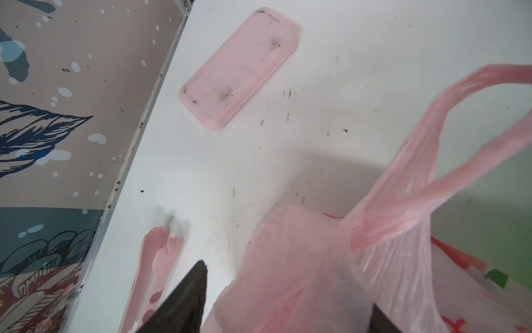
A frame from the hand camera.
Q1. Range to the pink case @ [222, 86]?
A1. 28.3cm

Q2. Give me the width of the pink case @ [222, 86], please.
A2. 9.0cm

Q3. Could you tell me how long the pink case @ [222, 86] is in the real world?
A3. 20.1cm

